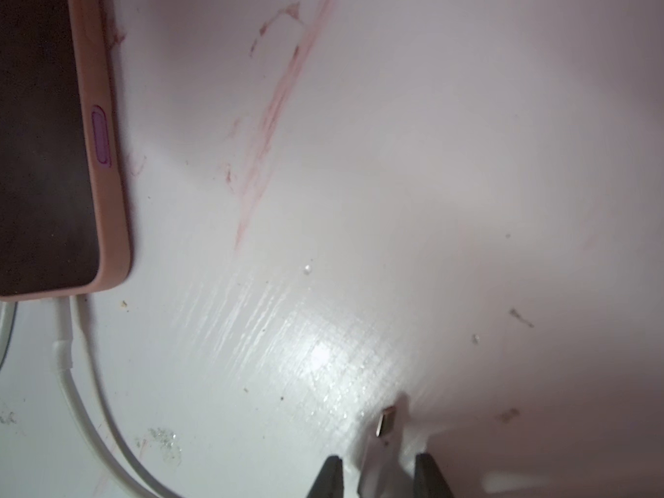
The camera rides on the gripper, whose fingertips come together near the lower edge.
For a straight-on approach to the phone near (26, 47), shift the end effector 133mm left and 108mm up.
